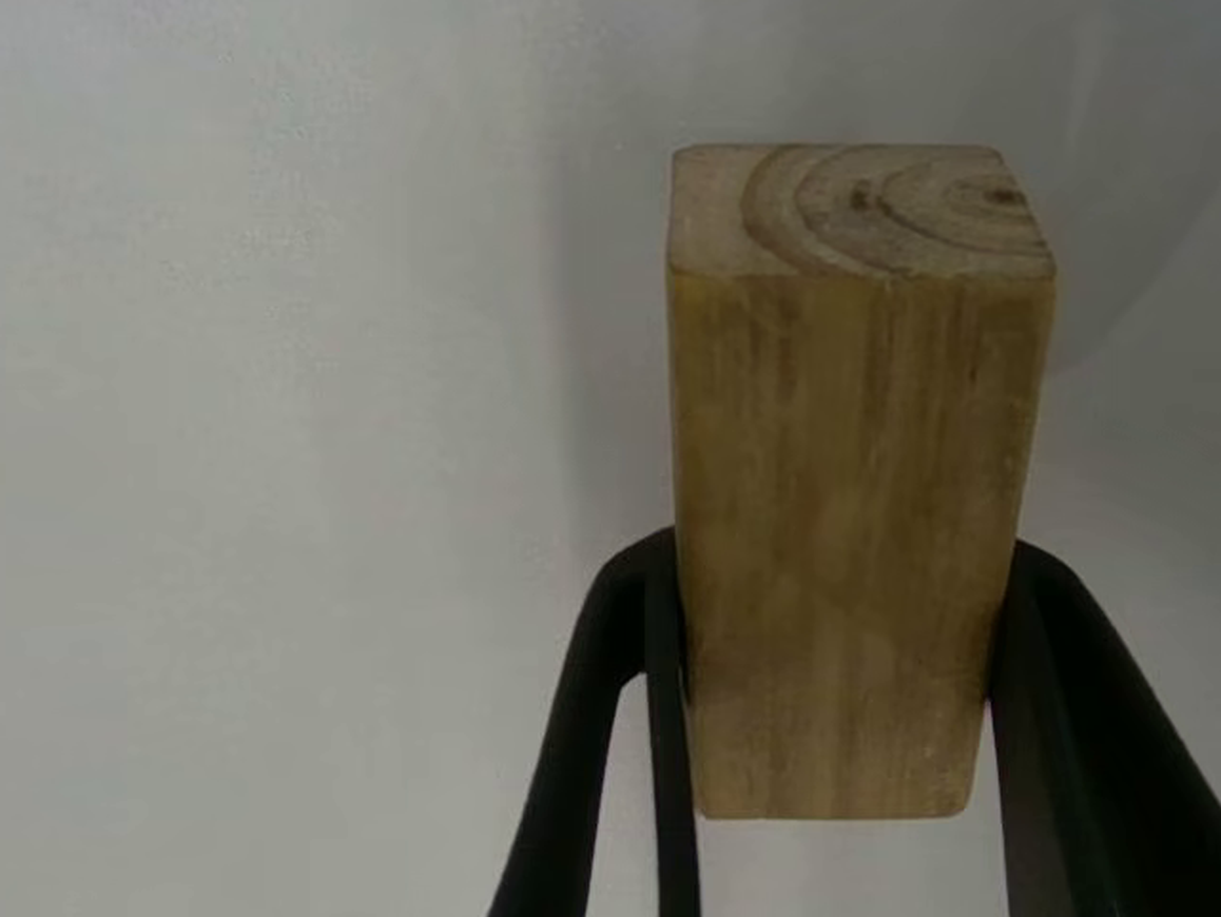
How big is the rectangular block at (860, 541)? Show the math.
Real span ≈ 6.5 cm
Edge pixels: (860, 147), (860, 817)
Span in pixels = 817 − 147 = 670 px
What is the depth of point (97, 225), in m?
0.128
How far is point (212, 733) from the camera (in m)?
0.168
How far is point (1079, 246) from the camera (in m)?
0.122
